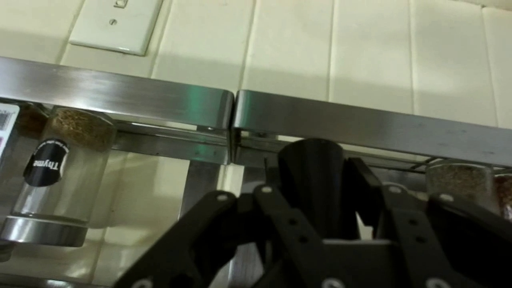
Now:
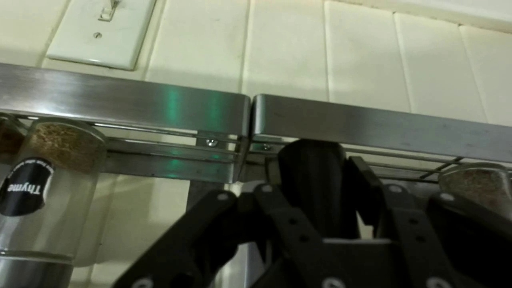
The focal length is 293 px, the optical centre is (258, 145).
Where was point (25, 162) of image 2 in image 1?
[47, 142]
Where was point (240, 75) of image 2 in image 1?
[243, 61]
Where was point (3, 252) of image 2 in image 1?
[31, 214]
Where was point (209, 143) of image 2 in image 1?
[208, 128]
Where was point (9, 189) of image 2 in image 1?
[34, 164]
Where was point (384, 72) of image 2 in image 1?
[390, 59]
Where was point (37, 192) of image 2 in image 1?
[55, 167]
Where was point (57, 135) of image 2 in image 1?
[72, 120]
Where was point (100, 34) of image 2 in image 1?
[115, 21]
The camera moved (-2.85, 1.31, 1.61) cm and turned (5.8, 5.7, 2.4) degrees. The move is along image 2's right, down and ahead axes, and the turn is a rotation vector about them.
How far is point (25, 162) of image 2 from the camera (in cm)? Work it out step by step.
In image 1: (47, 142)
Lens distortion: small
Corrected for the turn = (47, 142) rotated by (-5.8, -5.7, -2.4) degrees = (-2, 183)
Parallax in x = -2 - 25 = -27 px
Pixels from centre = -2 - 258 = -260 px
Depth = (focal length * move right - pixels from centre * move ahead) / parallax = (293 * (-2.85) - (-260) * 1.61) / (-27) = (-835.05 - (-418.6)) / (-27) = -416.45 / (-27) = 15.4 cm
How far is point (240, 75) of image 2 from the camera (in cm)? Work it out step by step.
In image 1: (243, 61)
Lens distortion: small
Corrected for the turn = (243, 61) rotated by (-5.8, -5.7, -2.4) degrees = (211, 93)
Parallax in x = 211 - 240 = -29 px
Pixels from centre = 211 - 258 = -47 px
Depth = (focal length * move right - pixels from centre * move ahead) / parallax = (293 * (-2.85) - (-47) * 1.61) / (-29) = (-835.05 - (-75.67)) / (-29) = -759.38 / (-29) = 26.2 cm
